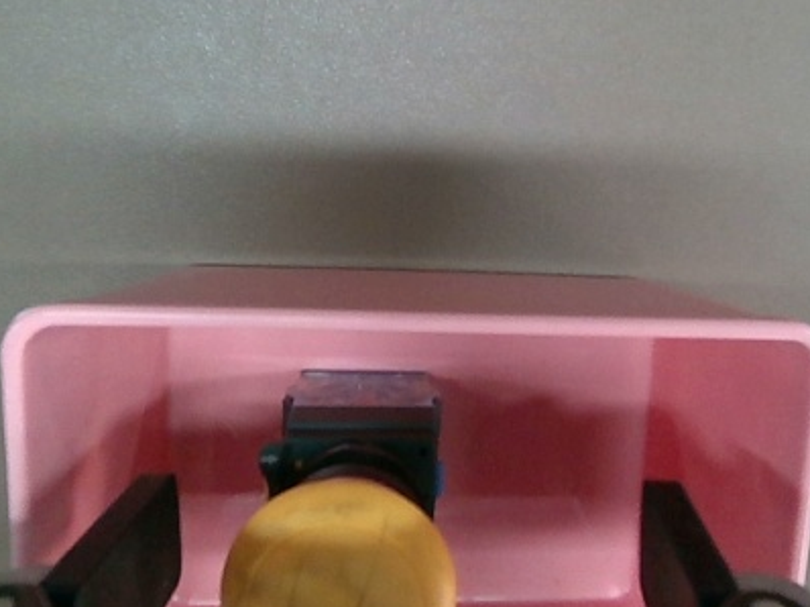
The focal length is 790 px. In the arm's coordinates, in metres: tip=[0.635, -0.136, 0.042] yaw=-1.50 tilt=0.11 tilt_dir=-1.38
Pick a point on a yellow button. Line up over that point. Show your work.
Yellow button: pixel (338, 575)
Spot straight below the gripper: (417, 499)
Offset right in the image ≈ -0.014 m
Offset up in the image ≈ 0.008 m (measured in the arm's xy plane; from this camera angle, the point appears below the landing spot)
Image right, in the arm's axes = (cos(yaw), sin(yaw)) = (cos(-1.50), sin(-1.50)) = (0.071, -0.997)
Image up, in the arm's axes = (-sin(yaw), cos(yaw)) = (0.997, 0.071)
Move = offset right × image right + offset up × image up = -0.014 × (0.071, -0.997) + 0.008 × (0.997, 0.071) = (0.007, 0.015) m
Target = tip + move = (0.635, -0.136) + (0.007, 0.015) = (0.642, -0.121) m
Distance to move = √(0.007² + 0.015²) = 0.017 m
Lined up already (within 0.02 m)? 0.017 < 0.02, so yes
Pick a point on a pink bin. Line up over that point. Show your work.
Pink bin: pixel (589, 388)
Spot straight below the gripper: (417, 499)
Offset right in the image ≈ 0.051 m
Offset up in the image ≈ 0.006 m
Image right, in the arm's axes = (cos(yaw), sin(yaw)) = (cos(-1.50), sin(-1.50)) = (0.071, -0.997)
Image up, in the arm's axes = (-sin(yaw), cos(yaw)) = (0.997, 0.071)
Move = offset right × image right + offset up × image up = 0.051 × (0.071, -0.997) + 0.006 × (0.997, 0.071) = (0.010, -0.050) m
Target = tip + move = (0.635, -0.136) + (0.010, -0.050) = (0.645, -0.186) m
Distance to move = √(0.010² + (-0.050)²) = 0.051 m
Lined up already (within 0.02 m)? 0.051 ≥ 0.02, so no
